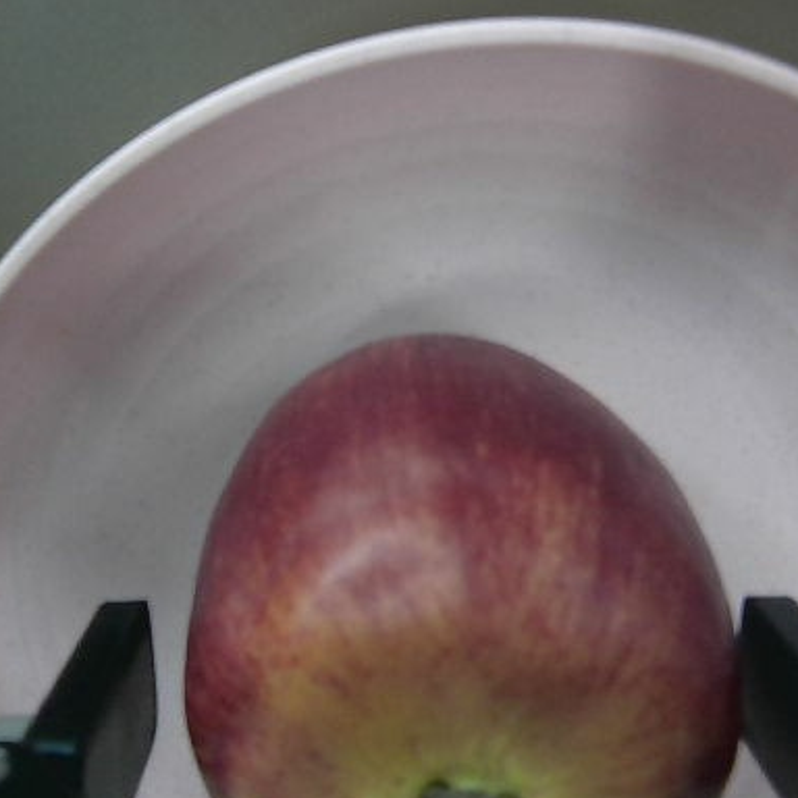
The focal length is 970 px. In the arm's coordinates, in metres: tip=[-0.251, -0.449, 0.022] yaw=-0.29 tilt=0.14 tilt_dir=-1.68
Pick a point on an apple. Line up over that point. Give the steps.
Apple: at (464, 676)
Spot straight below the gripper: (442, 627)
Offset right in the picture ~ -0.002 m
Offset up in the picture ~ 0.028 m, after correcting for the viewing angle (in raw pixels, the point is below the landing spot)
Picture right, in the arm's axes = (cos(yaw), sin(yaw)) = (cos(-0.29), sin(-0.29)) = (0.958, -0.286)
Picture up, in the arm's axes = (-sin(yaw), cos(yaw)) = (0.286, 0.958)
Move = offset right * picture right + offset up * picture up = -0.002 * (0.958, -0.286) + 0.028 * (0.286, 0.958) = (0.006, 0.027) m
New position = tip + move = (-0.251, -0.449) + (0.006, 0.027) = (-0.245, -0.422) m
Length of the move = sqrt(0.006**2 + 0.027**2) = 0.028 m
Lined up before moving (within 0.02 m)? 0.028 >= 0.02, so no
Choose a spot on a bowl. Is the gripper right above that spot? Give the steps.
Bowl: at (661, 213)
Spot straight below the gripper: (442, 627)
Offset right in the picture ~ 0.035 m
Offset up in the picture ~ 0.066 m
Picture right, in the arm's axes = (cos(yaw), sin(yaw)) = (cos(-0.29), sin(-0.29)) = (0.958, -0.286)
Picture up, in the arm's axes = (-sin(yaw), cos(yaw)) = (0.286, 0.958)
Move = offset right * picture right + offset up * picture up = 0.035 * (0.958, -0.286) + 0.066 * (0.286, 0.958) = (0.052, 0.053) m
New position = tip + move = (-0.251, -0.449) + (0.052, 0.053) = (-0.199, -0.396) m
Length of the move = sqrt(0.052**2 + 0.053**2) = 0.074 m
Lined up (within 0.02 m)? 0.074 >= 0.02, so no
